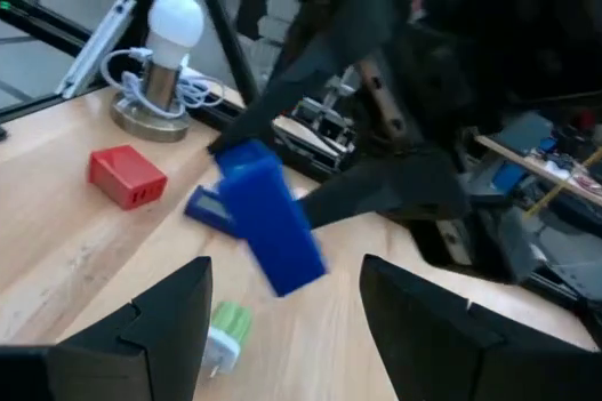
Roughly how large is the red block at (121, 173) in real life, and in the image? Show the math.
Actual size ≈ 6.6 cm
Edges: (94, 151), (154, 199)
Apparent size = √((154 − 94)² + (199 − 151)²) = 77 px
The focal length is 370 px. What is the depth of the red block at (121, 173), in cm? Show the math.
Distance from the camera = focal length × actual size / apparent size = 370 × 6.6 / 77 = 31.7 cm
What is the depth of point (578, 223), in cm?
246.6
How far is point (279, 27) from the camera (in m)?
2.43
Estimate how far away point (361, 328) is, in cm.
32.4
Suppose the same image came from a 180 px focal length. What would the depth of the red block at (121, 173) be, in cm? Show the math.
Distance from the camera = focal length × actual size / apparent size = 180 × 6.6 / 77 = 15.4 cm
